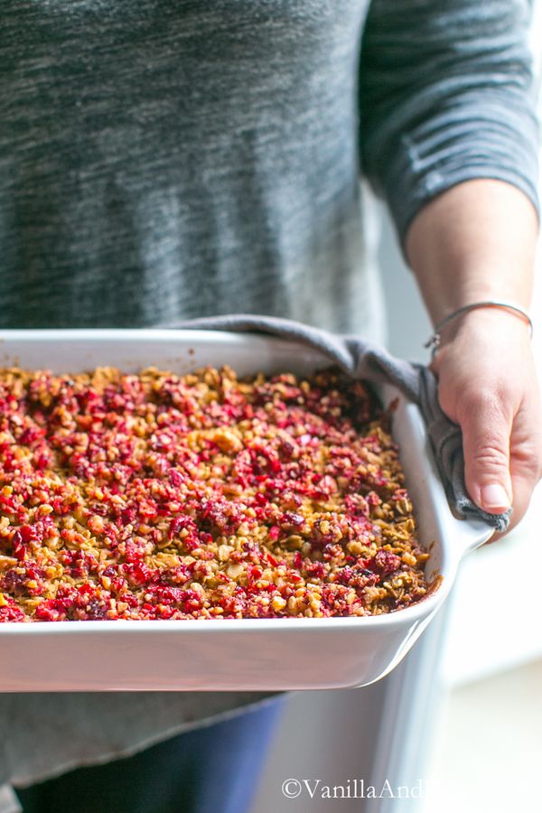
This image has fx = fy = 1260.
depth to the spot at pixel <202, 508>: 26.8 in
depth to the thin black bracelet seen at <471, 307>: 28.8 in
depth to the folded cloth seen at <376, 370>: 29.3 in
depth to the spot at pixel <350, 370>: 29.4 in
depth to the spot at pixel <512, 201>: 30.5 in
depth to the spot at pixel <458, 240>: 30.2 in
